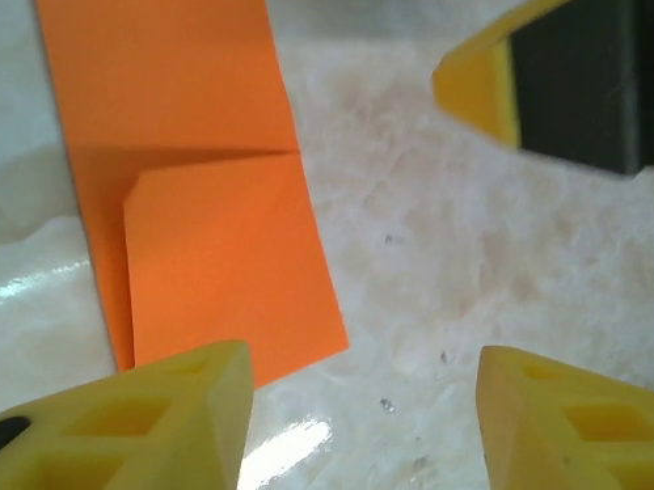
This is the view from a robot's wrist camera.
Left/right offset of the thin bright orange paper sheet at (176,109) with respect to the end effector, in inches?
left by 3.0
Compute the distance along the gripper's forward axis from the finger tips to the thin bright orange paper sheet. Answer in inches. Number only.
5.0
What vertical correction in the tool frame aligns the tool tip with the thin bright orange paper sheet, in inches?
up by 0.3
